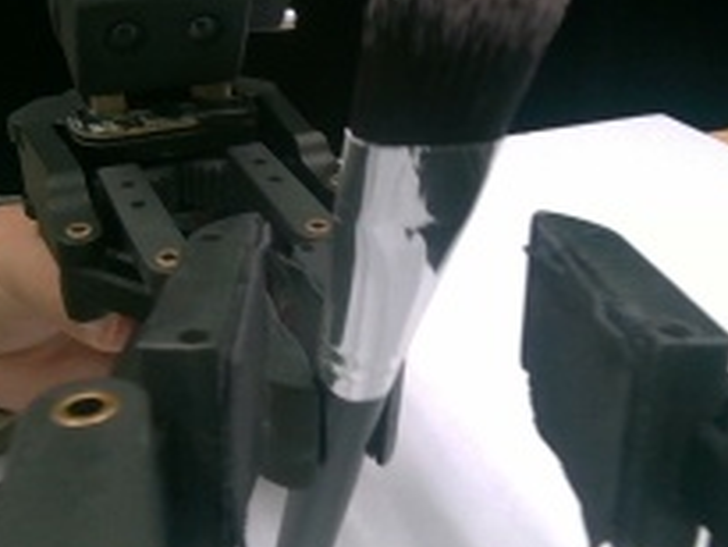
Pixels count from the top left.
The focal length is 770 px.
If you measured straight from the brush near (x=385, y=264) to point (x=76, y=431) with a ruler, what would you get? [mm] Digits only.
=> 45
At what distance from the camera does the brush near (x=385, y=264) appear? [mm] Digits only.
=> 99
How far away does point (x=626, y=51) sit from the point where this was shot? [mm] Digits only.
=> 1210
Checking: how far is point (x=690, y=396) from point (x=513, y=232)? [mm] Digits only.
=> 389
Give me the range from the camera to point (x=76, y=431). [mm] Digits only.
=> 67
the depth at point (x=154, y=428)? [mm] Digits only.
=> 73
